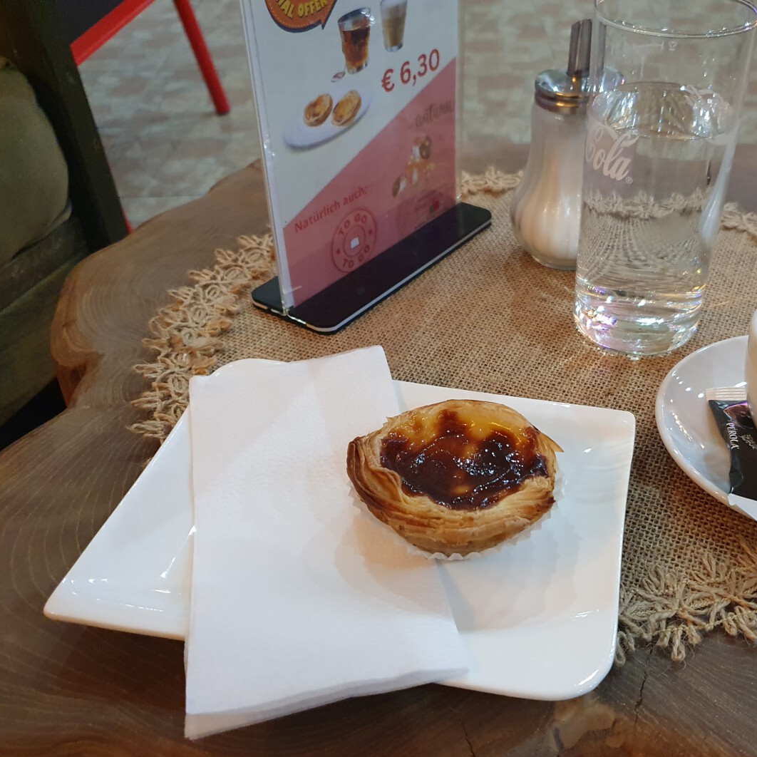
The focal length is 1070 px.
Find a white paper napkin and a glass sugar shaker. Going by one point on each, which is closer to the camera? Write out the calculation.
White paper napkin: at (298, 552), depth ≈ 39.3 cm
Glass sugar shaker: at (554, 160), depth ≈ 53.7 cm
Compare the depths: 39.3 < 53.7
Closer: white paper napkin
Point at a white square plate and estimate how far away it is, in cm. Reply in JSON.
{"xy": [490, 594], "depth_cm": 38.7}
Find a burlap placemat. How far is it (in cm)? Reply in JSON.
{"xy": [552, 363], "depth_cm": 50.7}
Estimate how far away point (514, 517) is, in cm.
38.6
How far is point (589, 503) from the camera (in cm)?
41.3
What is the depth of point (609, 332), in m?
0.517
